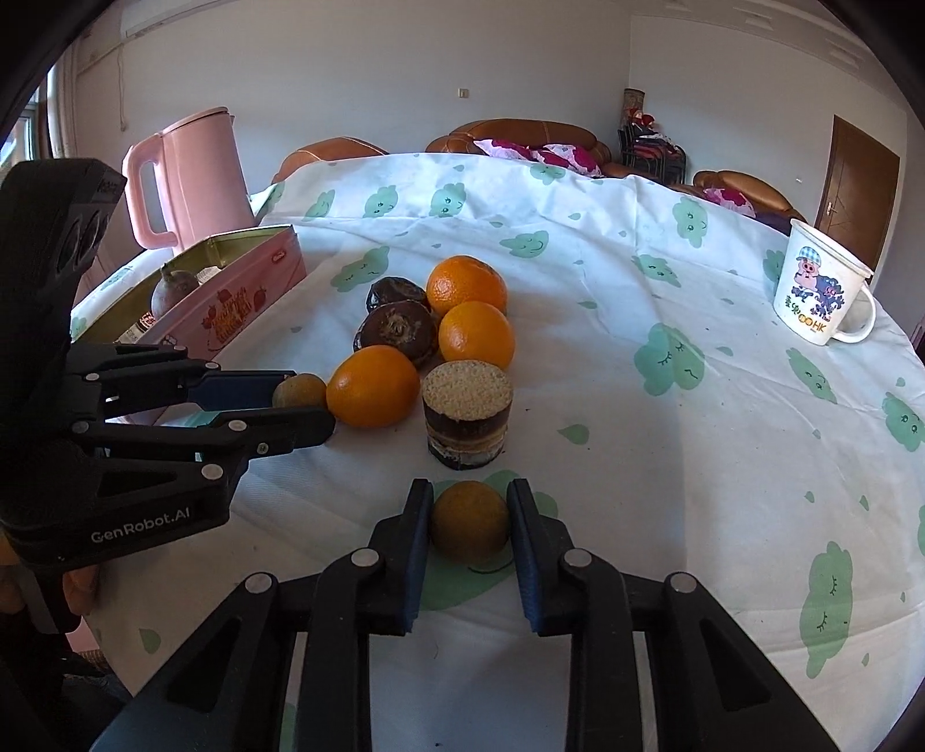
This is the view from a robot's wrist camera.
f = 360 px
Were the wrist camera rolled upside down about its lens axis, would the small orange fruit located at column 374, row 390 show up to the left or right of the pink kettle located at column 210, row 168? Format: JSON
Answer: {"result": "left"}
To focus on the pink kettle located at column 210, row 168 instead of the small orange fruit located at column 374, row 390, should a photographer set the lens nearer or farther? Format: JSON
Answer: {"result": "farther"}
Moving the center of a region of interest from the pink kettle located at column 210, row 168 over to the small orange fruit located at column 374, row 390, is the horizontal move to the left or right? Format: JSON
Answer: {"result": "right"}
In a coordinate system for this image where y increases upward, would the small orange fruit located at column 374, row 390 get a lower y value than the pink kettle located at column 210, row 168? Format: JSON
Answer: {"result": "yes"}
